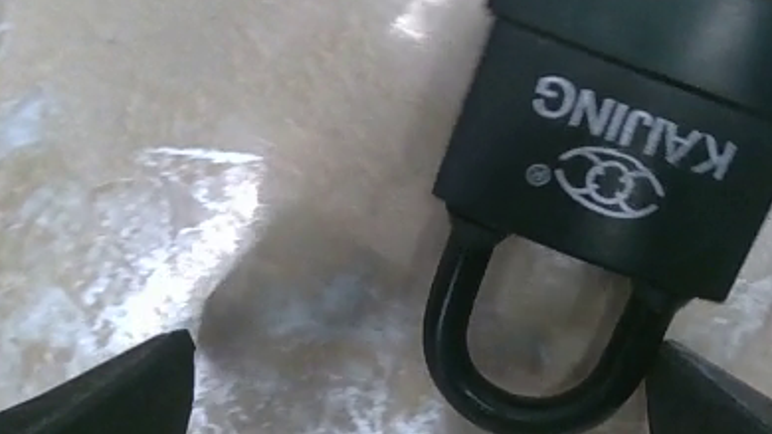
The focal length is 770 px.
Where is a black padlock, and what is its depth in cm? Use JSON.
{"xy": [650, 92], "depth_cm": 11.4}
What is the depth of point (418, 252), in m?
0.15
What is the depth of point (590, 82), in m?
0.12
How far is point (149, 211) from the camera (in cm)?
15.2
